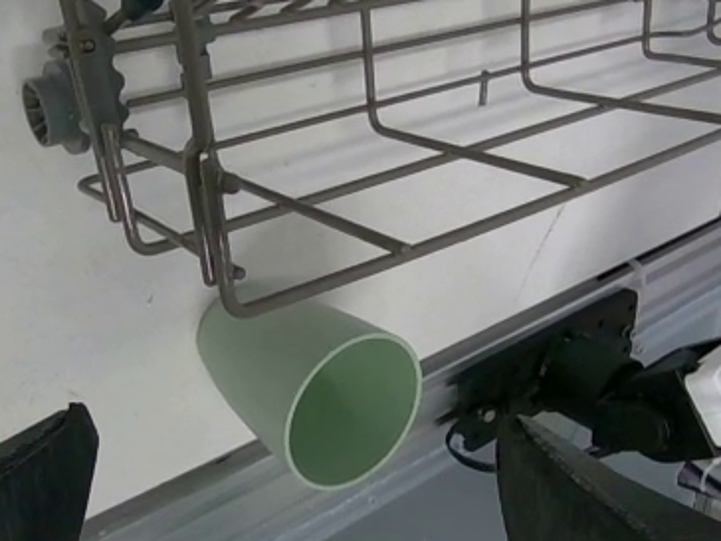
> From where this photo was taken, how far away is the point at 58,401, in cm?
The range from the camera to the point at 58,401 is 37 centimetres.
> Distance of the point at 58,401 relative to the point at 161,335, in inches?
Straight-line distance, the point at 161,335 to the point at 58,401: 2 inches.
